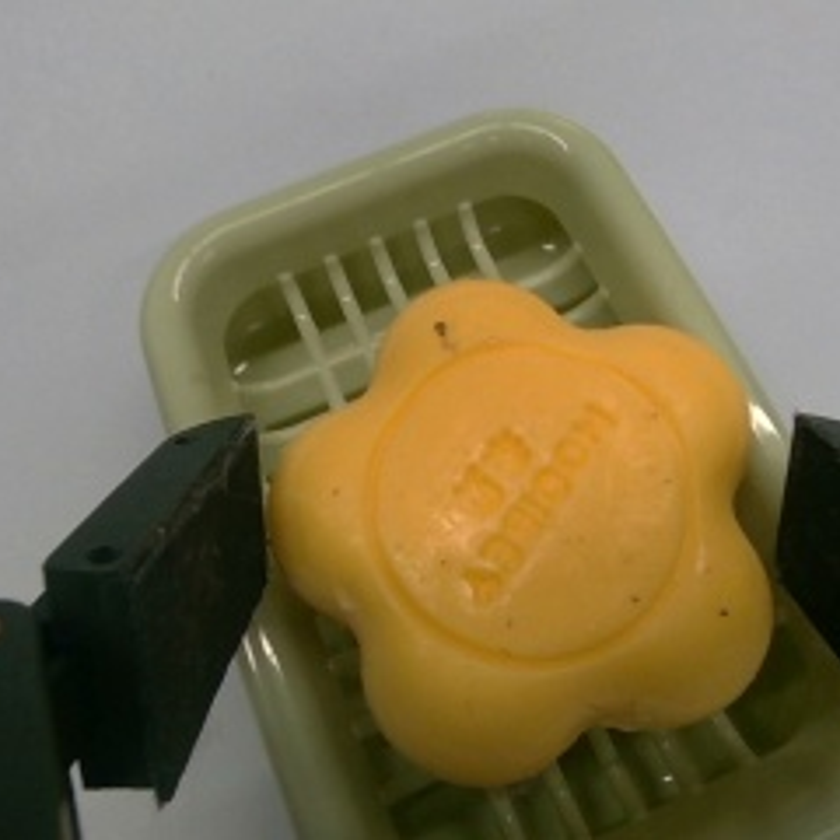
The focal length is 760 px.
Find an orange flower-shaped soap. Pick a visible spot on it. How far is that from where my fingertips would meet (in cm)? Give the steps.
Where the fingertips would meet: pixel (506, 470), depth ≈ 11.4 cm
Orange flower-shaped soap: pixel (505, 530), depth ≈ 8.7 cm
Forward = object depth − fingertip depth = 8.7 − 11.4 = -2.7 cm
Right of the fingertips ≈ -0.2 cm
Down from the fingertips ≈ 0.5 cm
Straight-line distance = √(forward² + right² + down²) = √((-2.7)² + (-0.2)² + 0.5²) = 2.8 cm
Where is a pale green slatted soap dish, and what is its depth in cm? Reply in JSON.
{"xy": [495, 201], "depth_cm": 13.7}
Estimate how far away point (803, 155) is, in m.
0.162
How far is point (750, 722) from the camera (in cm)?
10.7
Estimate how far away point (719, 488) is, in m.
0.086
